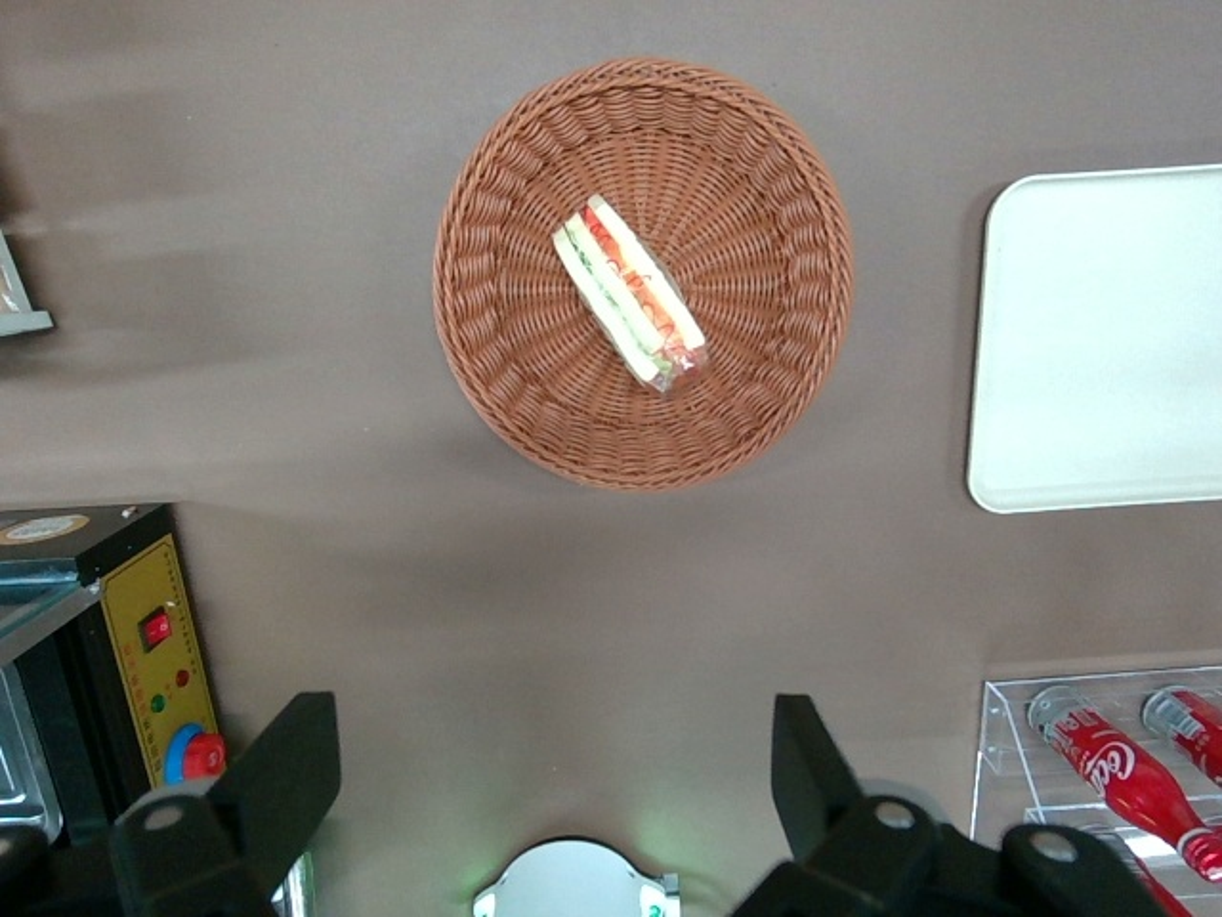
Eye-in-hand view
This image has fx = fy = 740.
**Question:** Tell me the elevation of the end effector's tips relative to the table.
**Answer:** 444 mm

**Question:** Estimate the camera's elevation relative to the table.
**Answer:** 586 mm

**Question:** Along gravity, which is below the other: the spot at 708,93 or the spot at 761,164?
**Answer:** the spot at 761,164

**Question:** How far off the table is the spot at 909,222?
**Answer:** 0 mm

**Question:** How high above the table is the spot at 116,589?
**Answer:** 94 mm

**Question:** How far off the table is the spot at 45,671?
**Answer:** 153 mm

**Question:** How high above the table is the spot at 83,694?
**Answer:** 142 mm

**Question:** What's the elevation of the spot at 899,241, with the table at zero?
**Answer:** 0 mm

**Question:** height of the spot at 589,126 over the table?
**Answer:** 22 mm

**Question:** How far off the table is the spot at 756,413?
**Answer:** 35 mm

